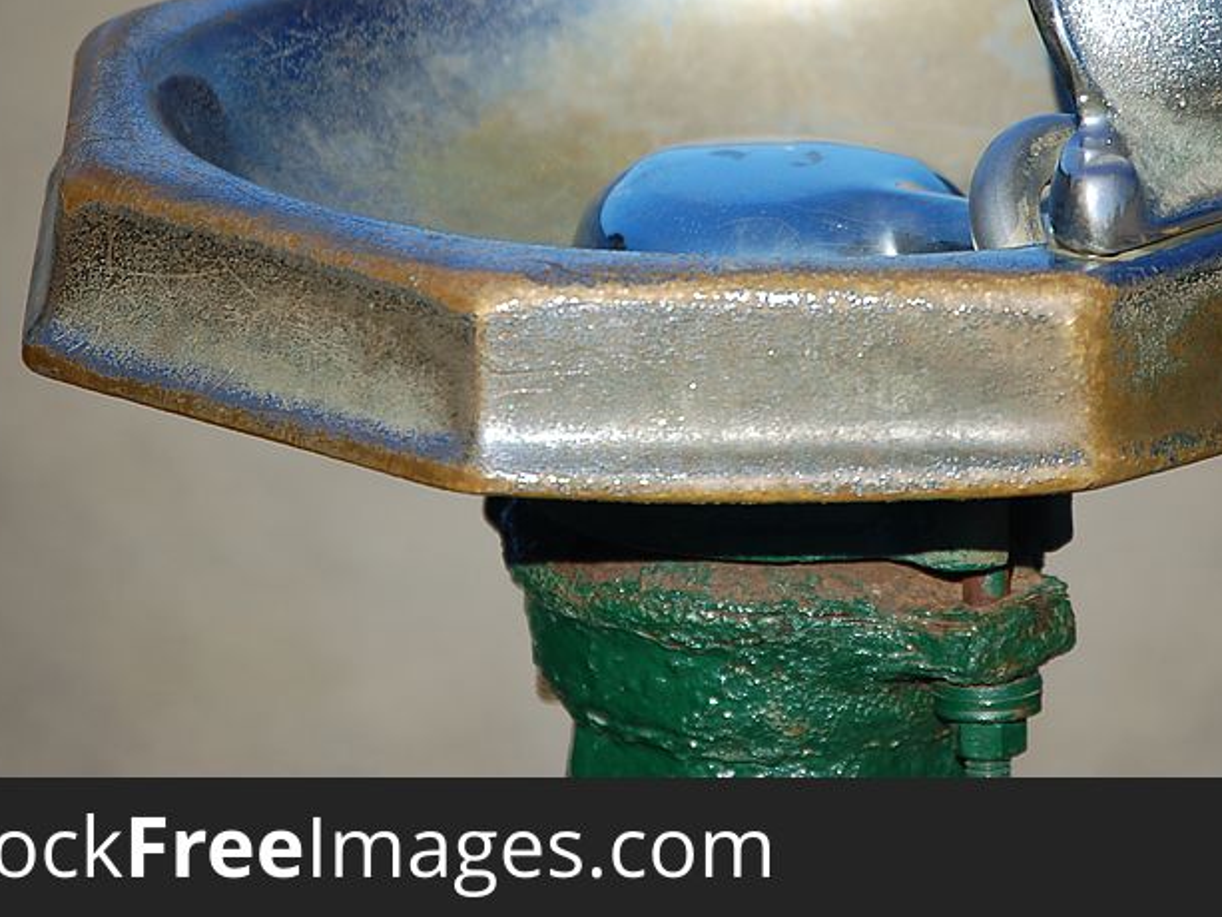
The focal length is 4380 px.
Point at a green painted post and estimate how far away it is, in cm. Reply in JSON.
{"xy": [780, 656], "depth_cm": 88.7}
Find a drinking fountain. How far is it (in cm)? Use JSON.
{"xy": [802, 262], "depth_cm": 76.4}
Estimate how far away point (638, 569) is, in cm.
89.2
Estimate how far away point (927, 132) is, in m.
0.976
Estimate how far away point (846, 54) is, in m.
0.981
